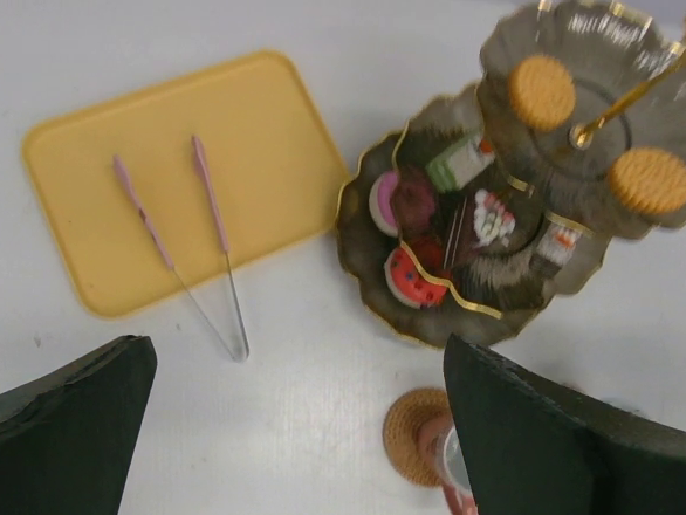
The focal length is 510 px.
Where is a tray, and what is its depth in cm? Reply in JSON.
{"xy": [240, 103], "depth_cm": 56.2}
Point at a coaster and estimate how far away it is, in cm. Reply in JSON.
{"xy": [419, 406], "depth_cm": 52.3}
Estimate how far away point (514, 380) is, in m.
0.103
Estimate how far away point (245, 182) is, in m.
0.544
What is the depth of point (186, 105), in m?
0.553
